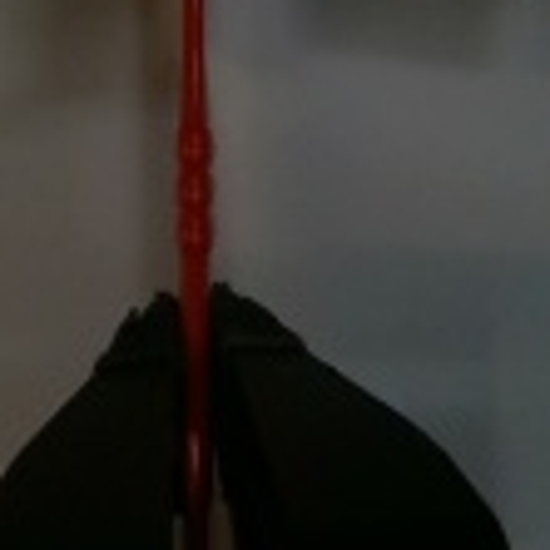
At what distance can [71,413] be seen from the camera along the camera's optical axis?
9.6 cm

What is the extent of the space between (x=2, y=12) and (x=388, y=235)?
0.082 meters

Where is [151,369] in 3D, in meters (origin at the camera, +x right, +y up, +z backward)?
(-0.018, -0.010, -0.108)

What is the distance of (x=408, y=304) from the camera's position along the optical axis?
0.492 ft

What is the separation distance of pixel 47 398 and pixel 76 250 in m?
0.024

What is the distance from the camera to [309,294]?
0.150m

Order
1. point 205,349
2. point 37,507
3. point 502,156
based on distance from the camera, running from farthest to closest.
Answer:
point 502,156
point 205,349
point 37,507

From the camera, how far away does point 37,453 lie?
88 mm

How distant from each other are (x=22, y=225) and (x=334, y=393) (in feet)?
0.258

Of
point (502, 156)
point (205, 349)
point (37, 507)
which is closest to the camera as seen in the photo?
point (37, 507)

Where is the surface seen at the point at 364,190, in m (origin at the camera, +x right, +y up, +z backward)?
(0.016, 0.012, -0.149)

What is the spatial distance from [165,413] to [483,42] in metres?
0.083

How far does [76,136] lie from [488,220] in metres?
0.078

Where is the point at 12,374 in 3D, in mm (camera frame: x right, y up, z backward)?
(-53, -15, -152)

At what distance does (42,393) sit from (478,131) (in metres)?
0.092

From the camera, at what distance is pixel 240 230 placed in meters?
0.149

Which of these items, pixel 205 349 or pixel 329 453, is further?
pixel 205 349

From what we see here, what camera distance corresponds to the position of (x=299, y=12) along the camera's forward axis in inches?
5.69

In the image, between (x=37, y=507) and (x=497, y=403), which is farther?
(x=497, y=403)

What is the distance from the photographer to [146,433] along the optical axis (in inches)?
3.65

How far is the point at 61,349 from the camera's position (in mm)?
152

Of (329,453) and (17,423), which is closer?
(329,453)

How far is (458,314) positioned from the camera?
0.150 meters
